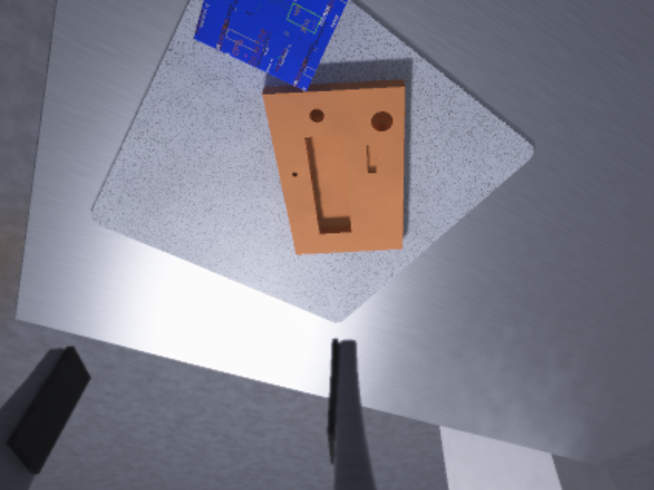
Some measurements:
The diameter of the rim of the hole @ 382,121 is 2 cm.
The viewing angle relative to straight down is 44 degrees.
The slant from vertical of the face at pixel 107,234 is 86 degrees.
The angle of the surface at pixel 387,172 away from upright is 90 degrees.
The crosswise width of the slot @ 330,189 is 4 cm.
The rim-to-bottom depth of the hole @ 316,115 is 1 cm.
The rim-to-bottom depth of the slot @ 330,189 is 1 cm.
